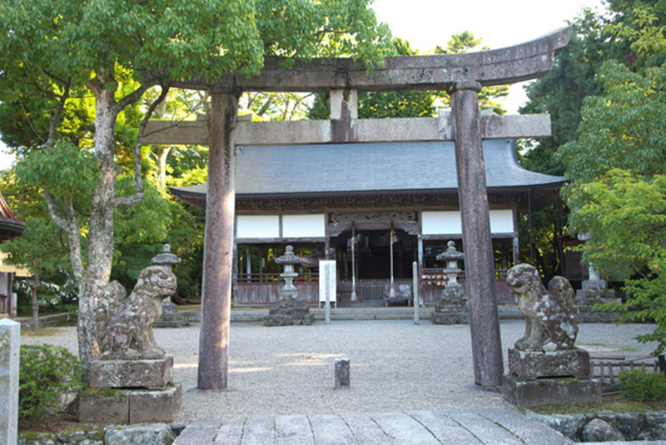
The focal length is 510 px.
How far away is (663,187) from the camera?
17.7 ft

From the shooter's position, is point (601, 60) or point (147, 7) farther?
point (601, 60)

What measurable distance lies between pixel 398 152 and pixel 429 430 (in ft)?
59.8

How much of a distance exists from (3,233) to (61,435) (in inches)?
165

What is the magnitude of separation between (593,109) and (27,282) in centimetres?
1733

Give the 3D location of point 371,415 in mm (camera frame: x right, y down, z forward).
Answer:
(334, 1663, 4422)

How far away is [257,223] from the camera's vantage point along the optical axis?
18.9 metres

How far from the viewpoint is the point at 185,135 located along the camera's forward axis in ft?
20.5

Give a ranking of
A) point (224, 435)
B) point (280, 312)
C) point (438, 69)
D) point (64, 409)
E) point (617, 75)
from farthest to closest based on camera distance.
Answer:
point (280, 312), point (617, 75), point (438, 69), point (64, 409), point (224, 435)

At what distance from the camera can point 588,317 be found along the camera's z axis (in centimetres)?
1364

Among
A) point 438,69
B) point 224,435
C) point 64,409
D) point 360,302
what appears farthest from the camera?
point 360,302

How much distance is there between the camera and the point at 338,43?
6074 mm

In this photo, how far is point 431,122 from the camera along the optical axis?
613 cm

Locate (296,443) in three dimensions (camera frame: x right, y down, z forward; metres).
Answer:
(-0.26, 1.60, 3.70)

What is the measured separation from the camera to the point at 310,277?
1972 centimetres

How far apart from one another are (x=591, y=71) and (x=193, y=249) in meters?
16.4

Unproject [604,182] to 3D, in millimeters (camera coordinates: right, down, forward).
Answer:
(4500, -668, 8484)

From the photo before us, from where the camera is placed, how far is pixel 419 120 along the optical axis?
6.16 metres

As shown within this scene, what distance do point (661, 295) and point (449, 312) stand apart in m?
9.33

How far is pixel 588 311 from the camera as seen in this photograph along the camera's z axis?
13.6 metres

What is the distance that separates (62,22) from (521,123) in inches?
197

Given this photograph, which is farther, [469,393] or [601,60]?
[601,60]

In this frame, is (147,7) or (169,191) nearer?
(147,7)
